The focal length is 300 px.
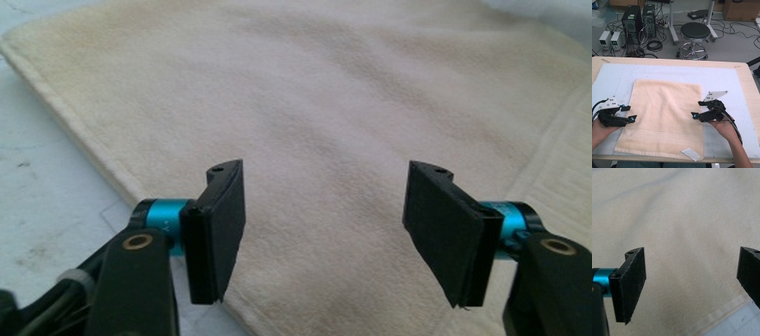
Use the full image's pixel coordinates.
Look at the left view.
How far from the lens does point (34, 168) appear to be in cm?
15.5

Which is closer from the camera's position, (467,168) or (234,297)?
(234,297)

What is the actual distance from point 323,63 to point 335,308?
6.64 inches

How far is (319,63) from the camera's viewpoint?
0.226 meters

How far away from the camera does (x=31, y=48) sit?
0.619 ft

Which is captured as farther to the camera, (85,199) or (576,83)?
(576,83)

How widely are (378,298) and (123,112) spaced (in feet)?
0.566

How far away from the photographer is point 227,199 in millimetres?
81

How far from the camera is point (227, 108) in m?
0.192

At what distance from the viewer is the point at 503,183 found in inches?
6.94

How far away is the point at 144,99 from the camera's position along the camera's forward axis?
0.613 ft

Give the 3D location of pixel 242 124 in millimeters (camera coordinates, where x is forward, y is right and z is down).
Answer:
(185, -33, -26)

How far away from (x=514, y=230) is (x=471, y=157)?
5.02 inches

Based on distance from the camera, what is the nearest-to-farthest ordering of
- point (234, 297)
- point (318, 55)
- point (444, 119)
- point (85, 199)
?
point (234, 297) → point (85, 199) → point (444, 119) → point (318, 55)

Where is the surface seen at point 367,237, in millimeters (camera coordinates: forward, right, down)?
(149, 35, 34)

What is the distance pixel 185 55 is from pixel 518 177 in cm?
22.8

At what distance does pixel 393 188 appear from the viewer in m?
0.168
